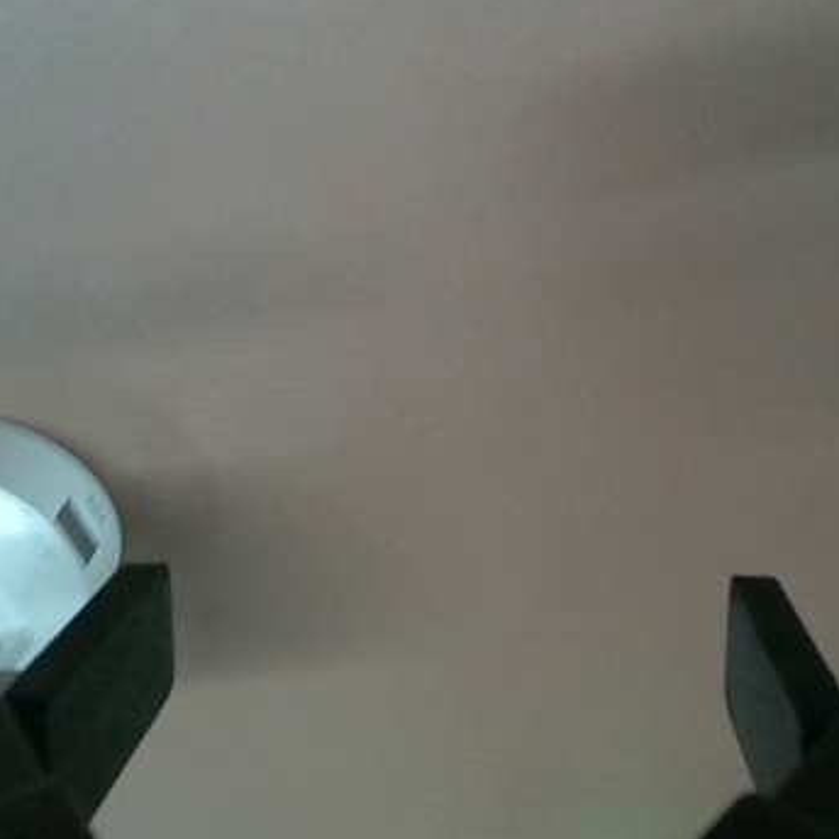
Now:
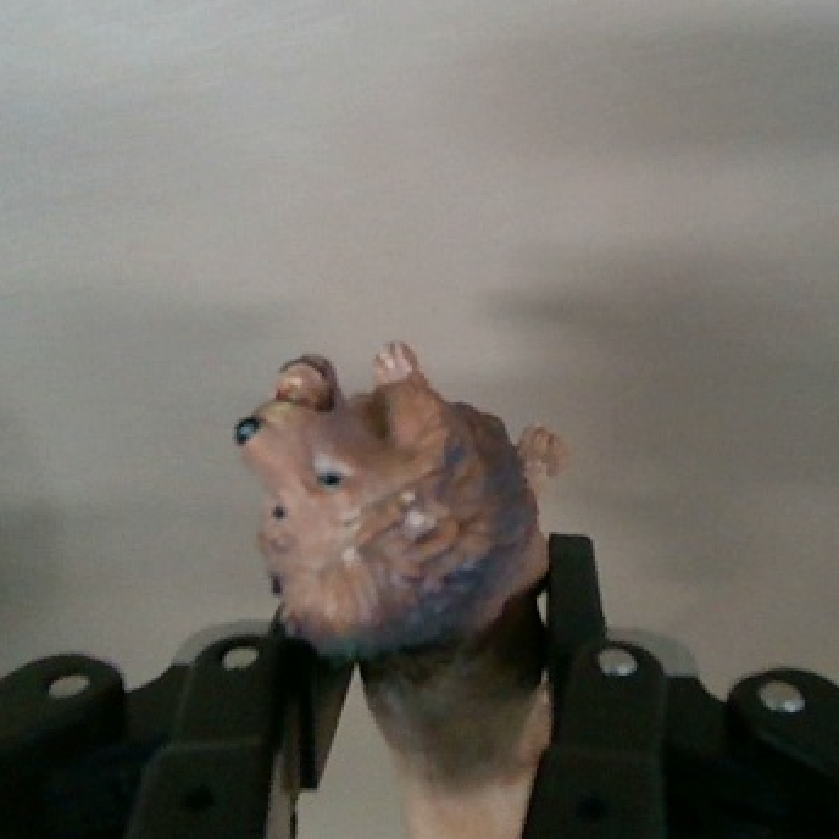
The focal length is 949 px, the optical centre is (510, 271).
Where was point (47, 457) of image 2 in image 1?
[203, 438]
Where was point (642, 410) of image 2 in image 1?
[562, 360]
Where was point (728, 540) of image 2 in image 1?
[634, 429]
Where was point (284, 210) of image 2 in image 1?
[315, 276]
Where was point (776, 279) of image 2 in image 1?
[631, 271]
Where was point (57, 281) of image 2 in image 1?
[187, 337]
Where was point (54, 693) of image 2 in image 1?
on the gripper
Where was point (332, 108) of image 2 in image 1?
[331, 212]
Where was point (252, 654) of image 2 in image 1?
on the gripper
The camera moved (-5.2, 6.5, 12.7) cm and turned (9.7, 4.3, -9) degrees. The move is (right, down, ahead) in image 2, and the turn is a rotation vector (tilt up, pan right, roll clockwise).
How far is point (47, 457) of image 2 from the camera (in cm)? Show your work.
In image 1: (203, 438)
Lens distortion: small
With the camera's turn undone = (203, 438) rotated by (-9.7, -4.3, 9) degrees = (70, 557)
Parallax in y = 557 - 457 = 100 px
Pixels from centre = 557 - 271 = 286 px
Depth = (focal length · move down - pixels from centre · move ahead) / parallax = (949 · 6.5 - 286 · 12.7) / 100 = (6168.5 - 3632.2) / 100 = 2536.3 / 100 = 25.4 cm
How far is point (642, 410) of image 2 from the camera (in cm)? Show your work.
In image 1: (562, 360)
Lens distortion: small
With the camera's turn undone = (562, 360) rotated by (-9.7, -4.3, 9) degrees = (463, 527)
Parallax in x = 463 - 642 = -179 px
Pixels from centre = 463 - 510 = -47 px
Depth = (focal length · move right - pixels from centre · move ahead) / parallax = (949 · (-5.2) - (-47) · 12.7) / (-179) = (-4934.8 - (-596.9)) / (-179) = -4337.9 / (-179) = 24.2 cm
